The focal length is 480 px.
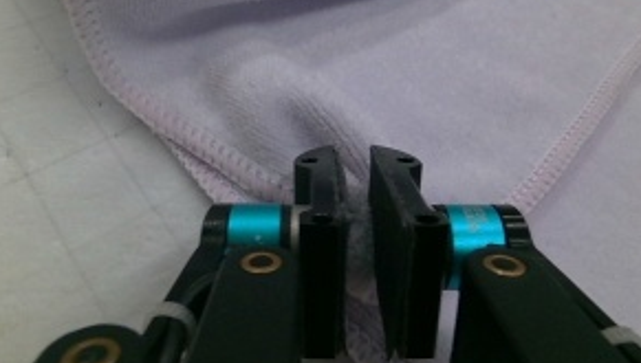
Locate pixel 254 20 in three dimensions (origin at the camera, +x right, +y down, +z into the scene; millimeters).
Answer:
(-19, -46, 134)

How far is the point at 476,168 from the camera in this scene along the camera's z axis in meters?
0.122

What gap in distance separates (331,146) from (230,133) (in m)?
0.023

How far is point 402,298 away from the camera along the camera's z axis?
79 millimetres

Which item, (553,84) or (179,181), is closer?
(179,181)

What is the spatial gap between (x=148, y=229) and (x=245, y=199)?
2.6cm

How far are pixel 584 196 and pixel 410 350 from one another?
84 mm

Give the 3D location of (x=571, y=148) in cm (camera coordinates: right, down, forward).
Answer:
(7.1, -0.9, 13.7)

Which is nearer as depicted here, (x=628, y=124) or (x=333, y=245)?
(x=333, y=245)

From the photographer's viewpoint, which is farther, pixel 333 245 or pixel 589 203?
pixel 589 203

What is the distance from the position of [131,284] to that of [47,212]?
0.086 feet

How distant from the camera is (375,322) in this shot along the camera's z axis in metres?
0.092

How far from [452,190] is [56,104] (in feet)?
0.333

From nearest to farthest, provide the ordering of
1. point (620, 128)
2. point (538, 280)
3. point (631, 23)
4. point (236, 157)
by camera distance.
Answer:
point (538, 280) → point (236, 157) → point (620, 128) → point (631, 23)

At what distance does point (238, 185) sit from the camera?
0.328 ft

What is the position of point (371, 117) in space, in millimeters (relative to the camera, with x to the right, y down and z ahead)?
(13, -17, 125)

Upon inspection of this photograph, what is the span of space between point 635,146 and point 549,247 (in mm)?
61

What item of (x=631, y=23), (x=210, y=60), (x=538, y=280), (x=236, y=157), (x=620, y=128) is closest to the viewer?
(x=538, y=280)

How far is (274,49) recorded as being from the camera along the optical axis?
12.9 cm

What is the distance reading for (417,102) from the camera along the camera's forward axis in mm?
135

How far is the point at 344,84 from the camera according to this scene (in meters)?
0.132

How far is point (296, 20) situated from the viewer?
0.464 ft

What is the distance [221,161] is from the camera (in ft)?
0.326
